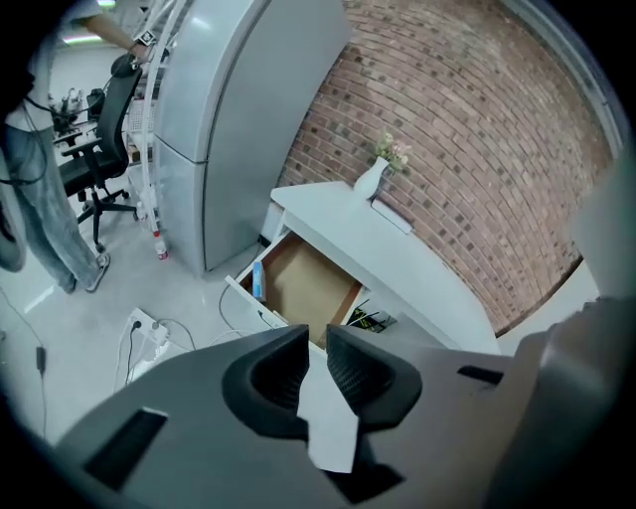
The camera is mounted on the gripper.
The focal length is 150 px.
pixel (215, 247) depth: 80.0 centimeters
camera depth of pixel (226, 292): 87.8 centimeters
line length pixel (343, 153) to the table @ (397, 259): 69.8 centimeters
